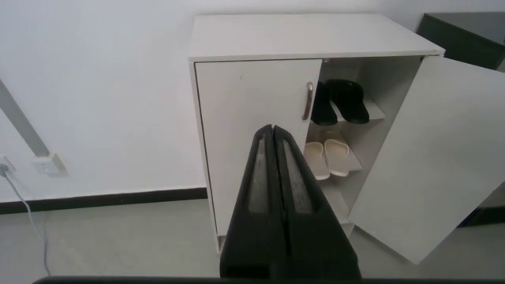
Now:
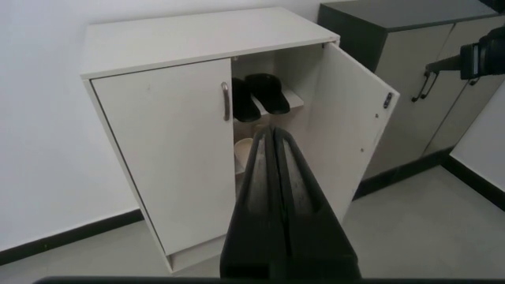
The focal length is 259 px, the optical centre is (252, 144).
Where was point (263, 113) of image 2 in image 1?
[339, 119]
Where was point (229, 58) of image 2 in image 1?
[320, 59]
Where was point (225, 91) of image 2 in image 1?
[309, 91]
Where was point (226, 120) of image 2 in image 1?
[304, 119]
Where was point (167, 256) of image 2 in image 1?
[218, 237]
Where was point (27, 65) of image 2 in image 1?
[141, 45]
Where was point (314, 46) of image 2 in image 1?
[409, 58]
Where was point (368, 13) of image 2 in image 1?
[485, 28]
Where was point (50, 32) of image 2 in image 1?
[165, 19]
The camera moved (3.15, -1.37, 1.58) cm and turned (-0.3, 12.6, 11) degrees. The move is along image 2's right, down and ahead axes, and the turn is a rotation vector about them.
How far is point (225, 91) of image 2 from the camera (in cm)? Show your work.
In image 1: (309, 91)
Lens distortion: small
Without the rotation = (309, 91) rotated by (0.3, -12.6, -11) degrees = (241, 86)
Parallax in x = 241 − 225 = 16 px
Pixels from centre = 241 − 252 = -11 px
Depth = (focal length × move right − pixels from centre × move ahead) / parallax = (259 × 3.15 − (-11) × 1.58) / 16 = (815.85 − (-17.38)) / 16 = 833.23 / 16 = 52.1 cm
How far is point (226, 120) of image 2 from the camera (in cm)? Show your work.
In image 1: (304, 119)
Lens distortion: small
Without the rotation = (304, 119) rotated by (0.3, -12.6, -11) degrees = (241, 114)
Parallax in x = 241 − 226 = 15 px
Pixels from centre = 241 − 252 = -11 px
Depth = (focal length × move right − pixels from centre × move ahead) / parallax = (259 × 3.15 − (-11) × 1.58) / 15 = (815.85 − (-17.38)) / 15 = 833.23 / 15 = 55.5 cm
